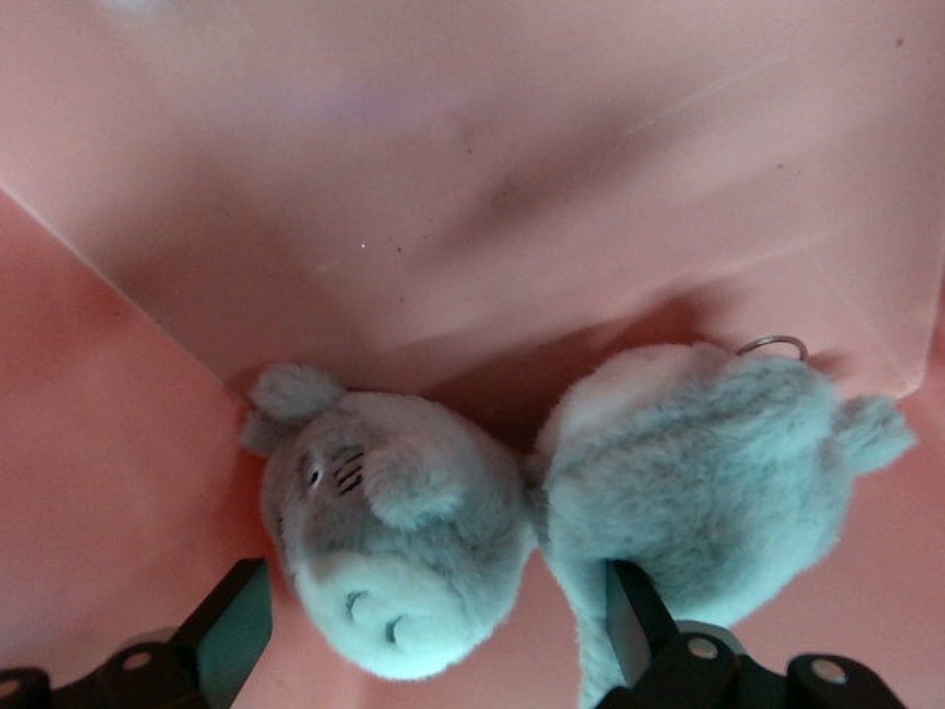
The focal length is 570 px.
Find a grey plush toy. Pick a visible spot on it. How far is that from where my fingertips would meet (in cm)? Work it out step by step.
Where the fingertips would meet: at (437, 565), depth ~ 16.4 cm
Grey plush toy: at (400, 523), depth ~ 14.1 cm
Forward = object depth - fingertip depth = 14.1 - 16.4 = -2.3 cm
Right of the fingertips ~ -0.8 cm
Down from the fingertips ~ -1.8 cm
Straight-line distance = sqrt(forward**2 + right**2 + down**2) = sqrt((-2.3)**2 + (-0.8)**2 + (-1.8)**2) = 3.0 cm
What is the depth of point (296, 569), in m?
0.151
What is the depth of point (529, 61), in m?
0.118
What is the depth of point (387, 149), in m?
0.132
